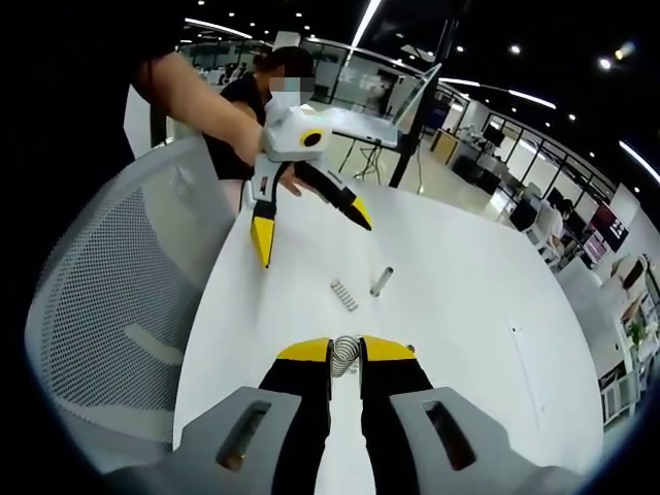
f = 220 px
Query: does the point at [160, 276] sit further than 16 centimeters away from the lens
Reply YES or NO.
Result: YES.
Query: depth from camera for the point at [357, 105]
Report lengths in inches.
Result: 186.7 inches.
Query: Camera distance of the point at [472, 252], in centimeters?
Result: 51.9 centimeters.
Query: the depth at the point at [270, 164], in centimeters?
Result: 23.6 centimeters.
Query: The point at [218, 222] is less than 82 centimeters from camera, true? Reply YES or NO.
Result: YES.
